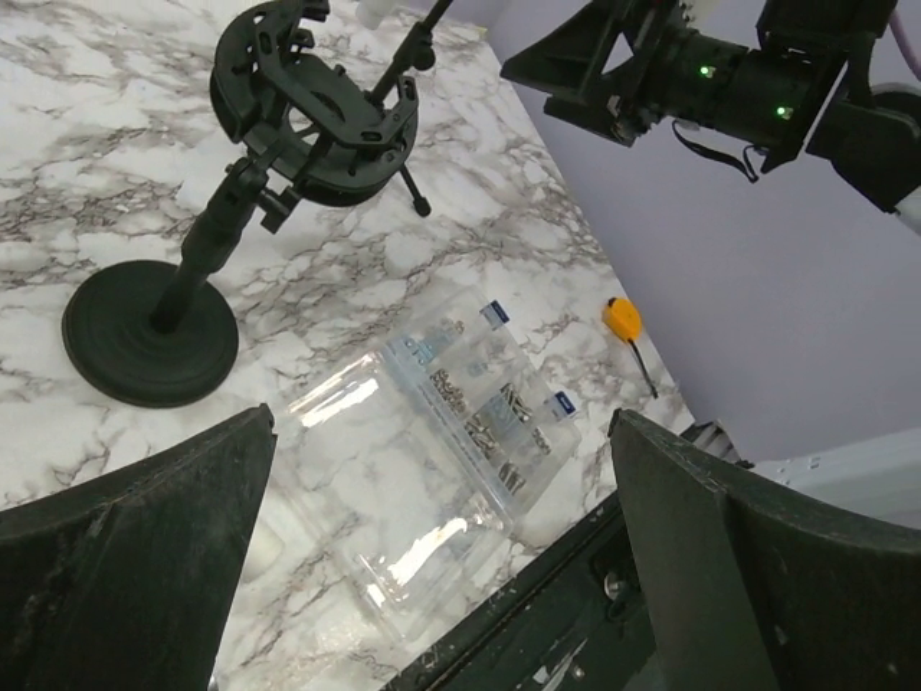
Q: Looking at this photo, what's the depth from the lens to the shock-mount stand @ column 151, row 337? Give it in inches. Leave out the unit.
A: 14.9
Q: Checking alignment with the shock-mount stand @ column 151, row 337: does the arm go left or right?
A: left
